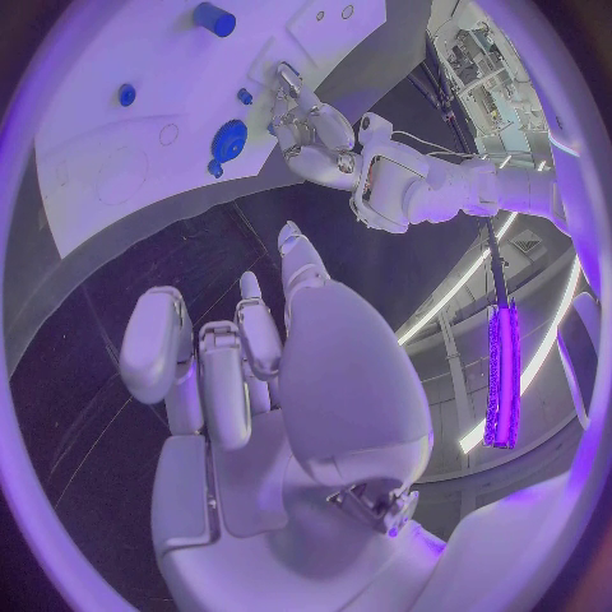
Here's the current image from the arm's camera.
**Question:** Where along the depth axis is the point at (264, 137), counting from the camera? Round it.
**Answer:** 27 cm.

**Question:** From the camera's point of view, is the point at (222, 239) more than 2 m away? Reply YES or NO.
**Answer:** NO.

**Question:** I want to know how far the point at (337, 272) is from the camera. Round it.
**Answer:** 109 cm.

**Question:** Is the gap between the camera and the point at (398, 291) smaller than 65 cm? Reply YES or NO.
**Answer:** NO.

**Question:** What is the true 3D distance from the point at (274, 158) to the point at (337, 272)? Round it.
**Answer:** 79 cm.

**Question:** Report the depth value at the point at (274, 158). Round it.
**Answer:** 37 cm.

